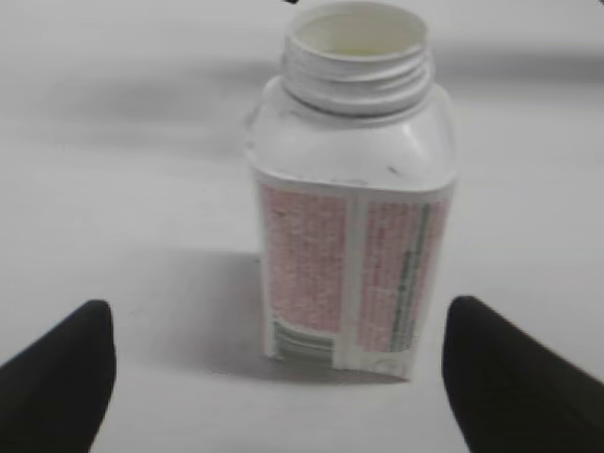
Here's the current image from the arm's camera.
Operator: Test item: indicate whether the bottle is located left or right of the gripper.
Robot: right
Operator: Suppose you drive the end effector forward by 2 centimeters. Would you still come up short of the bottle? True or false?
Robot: true
